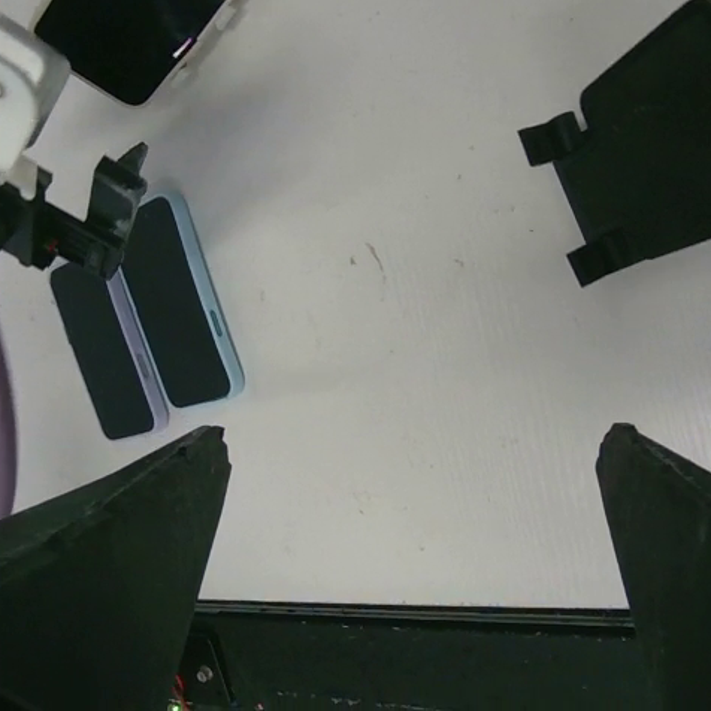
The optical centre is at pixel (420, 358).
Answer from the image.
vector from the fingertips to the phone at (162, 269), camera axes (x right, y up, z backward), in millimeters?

(-183, 81, -309)

